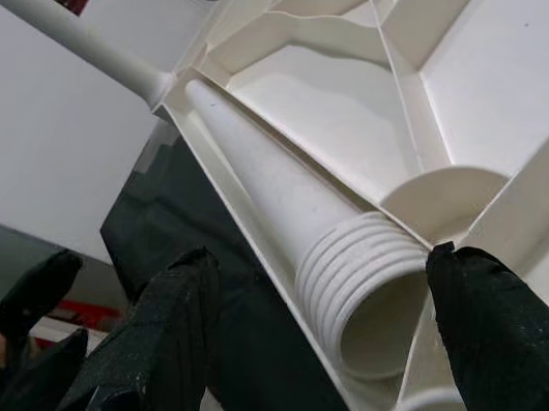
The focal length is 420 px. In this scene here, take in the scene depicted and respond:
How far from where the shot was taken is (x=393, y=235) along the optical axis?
0.407 ft

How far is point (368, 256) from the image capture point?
0.118m

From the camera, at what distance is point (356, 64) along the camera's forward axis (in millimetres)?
248

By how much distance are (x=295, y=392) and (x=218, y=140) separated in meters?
0.177

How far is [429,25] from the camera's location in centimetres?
20.4

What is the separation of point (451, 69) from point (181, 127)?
0.244 meters

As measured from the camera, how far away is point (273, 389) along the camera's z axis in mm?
201

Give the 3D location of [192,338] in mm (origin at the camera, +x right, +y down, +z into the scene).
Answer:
(-16, 25, 79)

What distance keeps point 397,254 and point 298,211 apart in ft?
0.199

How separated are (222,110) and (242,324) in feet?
0.512

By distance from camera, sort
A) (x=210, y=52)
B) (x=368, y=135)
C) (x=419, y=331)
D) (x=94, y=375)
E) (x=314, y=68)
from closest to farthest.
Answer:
(x=94, y=375), (x=419, y=331), (x=368, y=135), (x=314, y=68), (x=210, y=52)

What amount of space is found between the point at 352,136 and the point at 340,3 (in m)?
0.126

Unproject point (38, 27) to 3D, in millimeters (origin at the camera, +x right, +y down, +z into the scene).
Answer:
(-238, -180, 437)

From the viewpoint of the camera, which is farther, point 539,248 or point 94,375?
point 539,248

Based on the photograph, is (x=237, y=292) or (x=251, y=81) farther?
(x=251, y=81)

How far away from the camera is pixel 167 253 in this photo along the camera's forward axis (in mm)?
377

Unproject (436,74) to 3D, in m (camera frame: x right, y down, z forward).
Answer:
(0.076, -0.062, 0.198)

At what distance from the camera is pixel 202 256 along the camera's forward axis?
3.90 inches

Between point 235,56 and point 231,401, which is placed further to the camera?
point 235,56

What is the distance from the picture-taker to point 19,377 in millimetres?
204

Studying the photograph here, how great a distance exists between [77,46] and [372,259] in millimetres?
440

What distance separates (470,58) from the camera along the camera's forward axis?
0.184 m

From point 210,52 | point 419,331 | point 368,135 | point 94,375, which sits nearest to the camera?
point 94,375
